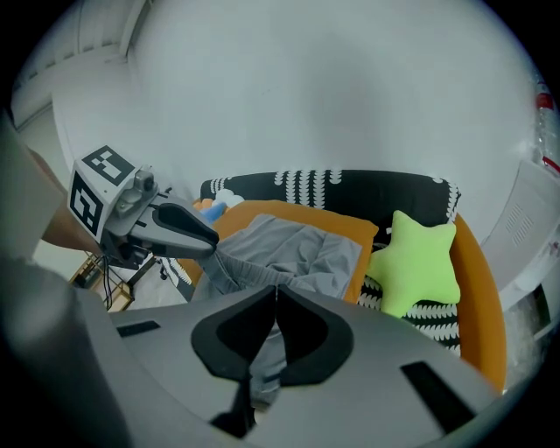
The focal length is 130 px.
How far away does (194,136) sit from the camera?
2.619 ft

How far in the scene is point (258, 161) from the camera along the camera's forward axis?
0.679 m

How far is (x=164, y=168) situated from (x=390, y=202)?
210.7 cm

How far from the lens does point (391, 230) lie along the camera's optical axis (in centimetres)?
37.9

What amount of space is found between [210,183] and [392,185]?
44.84 inches

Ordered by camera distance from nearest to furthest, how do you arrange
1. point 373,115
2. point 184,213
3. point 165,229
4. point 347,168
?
point 165,229 < point 184,213 < point 373,115 < point 347,168

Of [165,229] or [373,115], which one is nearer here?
[165,229]

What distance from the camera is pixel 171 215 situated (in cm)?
15.5

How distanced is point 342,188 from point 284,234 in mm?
352

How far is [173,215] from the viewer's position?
0.514 feet

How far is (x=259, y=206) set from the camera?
1.402ft

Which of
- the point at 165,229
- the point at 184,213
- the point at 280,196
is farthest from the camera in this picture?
the point at 280,196

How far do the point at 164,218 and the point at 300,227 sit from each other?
0.231 m

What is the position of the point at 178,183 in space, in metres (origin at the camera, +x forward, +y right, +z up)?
(1.435, -1.342, 0.519)

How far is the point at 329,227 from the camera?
297 mm

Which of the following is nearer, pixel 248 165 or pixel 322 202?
pixel 322 202

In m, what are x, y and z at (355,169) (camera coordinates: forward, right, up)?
(0.467, 0.302, 0.216)

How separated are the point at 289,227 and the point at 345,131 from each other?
1.419 feet

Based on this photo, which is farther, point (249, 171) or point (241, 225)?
point (249, 171)

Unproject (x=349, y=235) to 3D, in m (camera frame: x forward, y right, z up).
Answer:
(0.273, 0.154, -0.029)

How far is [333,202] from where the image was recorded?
0.509m

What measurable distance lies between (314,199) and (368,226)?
0.289m

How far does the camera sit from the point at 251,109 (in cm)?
50.6
